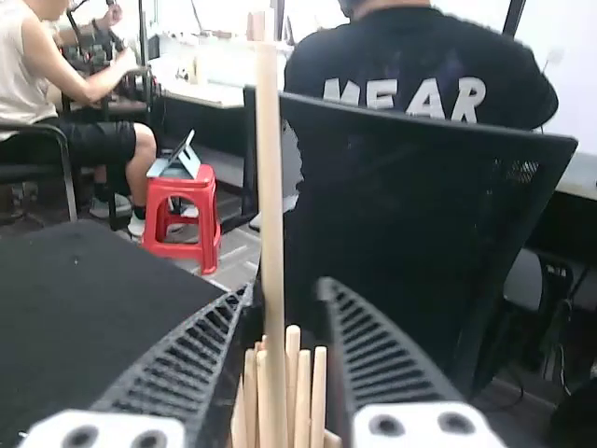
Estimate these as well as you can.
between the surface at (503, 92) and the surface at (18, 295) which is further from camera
The surface at (503, 92).
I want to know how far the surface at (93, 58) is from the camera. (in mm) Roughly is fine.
1373 mm.
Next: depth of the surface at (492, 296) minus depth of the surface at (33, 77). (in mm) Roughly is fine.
-581 mm.
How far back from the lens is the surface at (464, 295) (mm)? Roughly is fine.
612 mm.
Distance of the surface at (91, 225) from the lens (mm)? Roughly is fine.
557 mm.
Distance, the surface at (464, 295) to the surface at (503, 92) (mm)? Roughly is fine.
285 mm.
